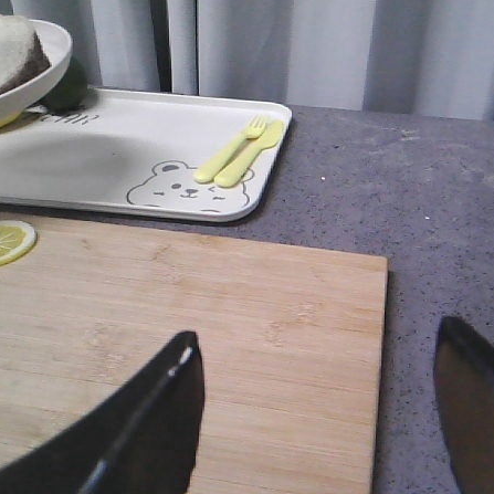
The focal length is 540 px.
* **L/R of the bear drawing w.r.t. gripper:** left
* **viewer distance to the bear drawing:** 531 mm
